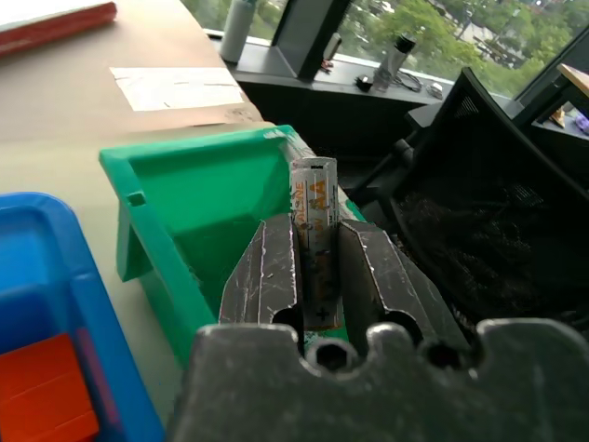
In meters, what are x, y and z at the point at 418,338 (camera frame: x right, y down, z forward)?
(0.022, 0.021, 0.066)

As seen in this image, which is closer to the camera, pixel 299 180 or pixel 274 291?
pixel 274 291

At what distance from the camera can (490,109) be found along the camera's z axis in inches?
31.97

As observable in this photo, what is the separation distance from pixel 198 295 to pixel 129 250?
7.3cm

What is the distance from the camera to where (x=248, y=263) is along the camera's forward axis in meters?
0.07

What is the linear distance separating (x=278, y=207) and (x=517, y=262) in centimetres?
78.9

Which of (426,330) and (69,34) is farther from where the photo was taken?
(69,34)

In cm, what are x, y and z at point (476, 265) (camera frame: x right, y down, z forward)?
(44.6, 10.9, 90.0)

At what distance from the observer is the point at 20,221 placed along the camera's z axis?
175 mm

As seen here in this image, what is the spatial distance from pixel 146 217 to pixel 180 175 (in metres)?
0.06

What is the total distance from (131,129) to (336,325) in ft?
1.11

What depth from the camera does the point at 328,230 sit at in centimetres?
9.7

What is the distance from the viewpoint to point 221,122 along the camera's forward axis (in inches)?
17.04

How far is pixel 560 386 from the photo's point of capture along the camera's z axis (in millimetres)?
55

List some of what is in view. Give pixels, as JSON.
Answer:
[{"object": "green bin", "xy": [209, 208]}]

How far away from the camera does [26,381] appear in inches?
6.13

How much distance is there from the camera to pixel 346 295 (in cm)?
8.7

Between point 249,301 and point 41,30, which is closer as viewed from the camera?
point 249,301
